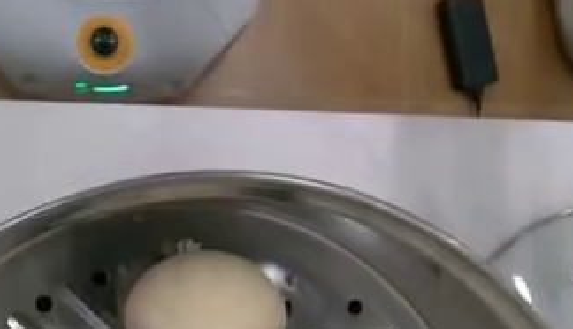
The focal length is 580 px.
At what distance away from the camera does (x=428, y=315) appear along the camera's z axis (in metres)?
0.267

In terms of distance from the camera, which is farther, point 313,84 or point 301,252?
point 313,84

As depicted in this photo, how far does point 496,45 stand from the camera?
4.691 feet

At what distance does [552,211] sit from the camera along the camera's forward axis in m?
0.496

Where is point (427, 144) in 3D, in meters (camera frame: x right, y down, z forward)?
(0.102, -0.014, 0.466)

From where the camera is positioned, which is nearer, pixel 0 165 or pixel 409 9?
pixel 0 165

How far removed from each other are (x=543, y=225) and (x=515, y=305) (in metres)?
0.304

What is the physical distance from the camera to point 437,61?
4.493ft

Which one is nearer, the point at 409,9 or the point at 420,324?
the point at 420,324

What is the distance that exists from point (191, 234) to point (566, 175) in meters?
0.365

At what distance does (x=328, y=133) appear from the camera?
0.440m

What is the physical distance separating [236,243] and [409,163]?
9.24 inches

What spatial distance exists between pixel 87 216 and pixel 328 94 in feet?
3.649

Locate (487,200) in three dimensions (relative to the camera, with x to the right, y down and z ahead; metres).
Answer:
(0.150, 0.029, 0.479)

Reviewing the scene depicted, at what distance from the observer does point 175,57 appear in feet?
3.084

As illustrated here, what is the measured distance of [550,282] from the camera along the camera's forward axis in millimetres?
476

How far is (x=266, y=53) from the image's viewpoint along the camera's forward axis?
123.0 centimetres
